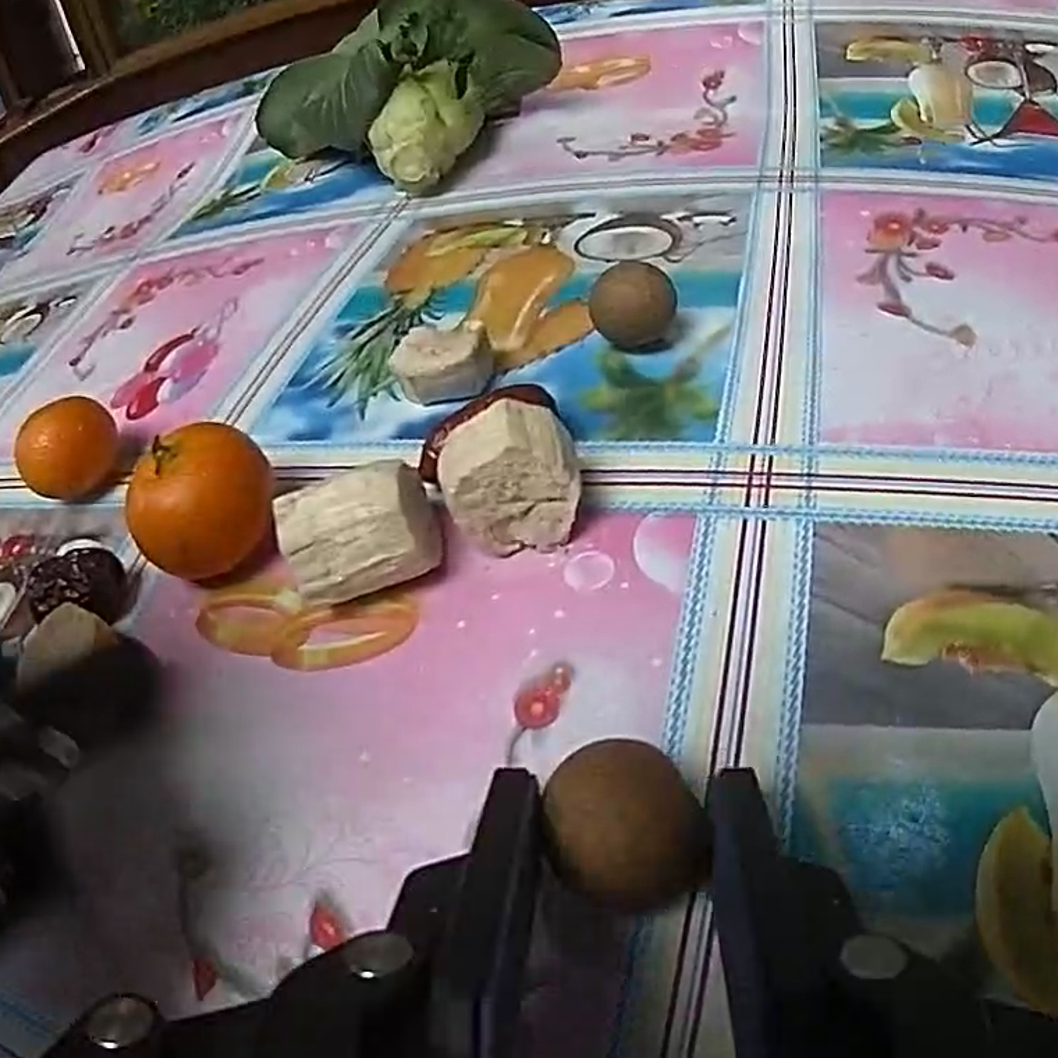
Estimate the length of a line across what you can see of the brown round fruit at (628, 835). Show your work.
Physical size ≈ 2.5 cm
Edges: (620, 738), (636, 913)
Size in the image = sqrt((636 - 620)^2 + (913 - 738)^2) = 176 px
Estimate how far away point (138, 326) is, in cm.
27.9
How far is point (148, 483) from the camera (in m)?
0.164
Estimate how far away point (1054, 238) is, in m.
0.224
